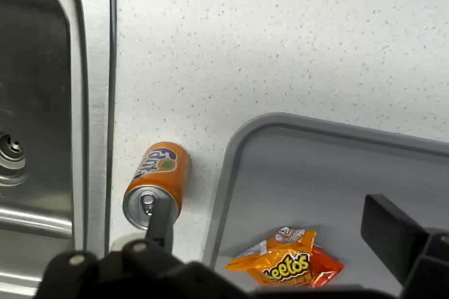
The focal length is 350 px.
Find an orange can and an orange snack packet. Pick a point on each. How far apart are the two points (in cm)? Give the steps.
Orange can: at (160, 176), depth ≈ 33.8 cm
Orange snack packet: at (285, 262), depth ≈ 40.7 cm
Gap across the image ≈ 16.9 cm
Depth gap = 40.7 - 33.8 = 6.9 cm
Distance = sqrt(gap across the image^2 + depth gap^2) = sqrt(16.9^2 + 6.9^2) = 18.3 cm
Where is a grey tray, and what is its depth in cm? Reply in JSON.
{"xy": [305, 166], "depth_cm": 41.4}
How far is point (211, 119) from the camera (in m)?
0.40
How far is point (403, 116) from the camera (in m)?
0.38
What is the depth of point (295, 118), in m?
0.38
